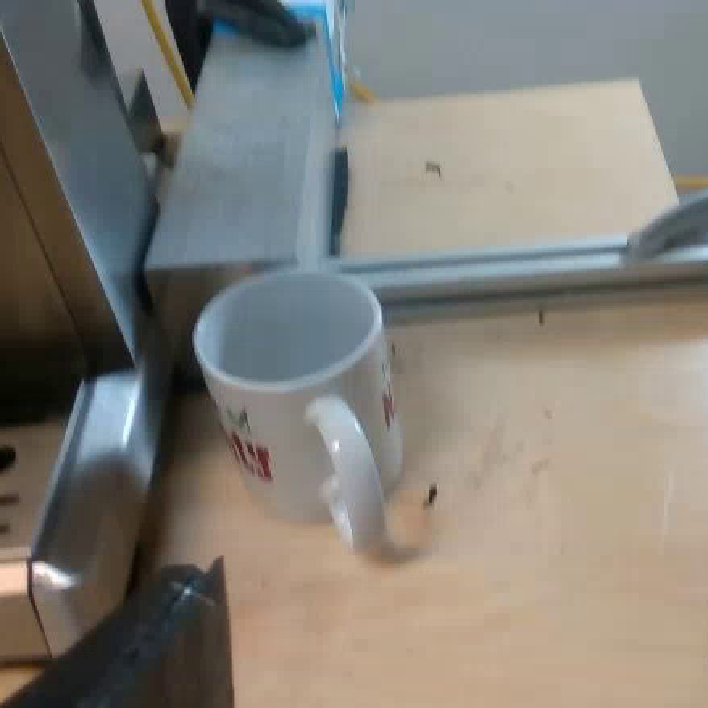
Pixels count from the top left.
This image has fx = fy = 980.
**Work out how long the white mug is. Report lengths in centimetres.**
~11.6 cm

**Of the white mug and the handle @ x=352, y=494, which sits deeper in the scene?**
the white mug

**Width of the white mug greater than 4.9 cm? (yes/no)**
yes

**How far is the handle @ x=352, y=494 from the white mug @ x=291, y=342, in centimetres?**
~10.4 cm

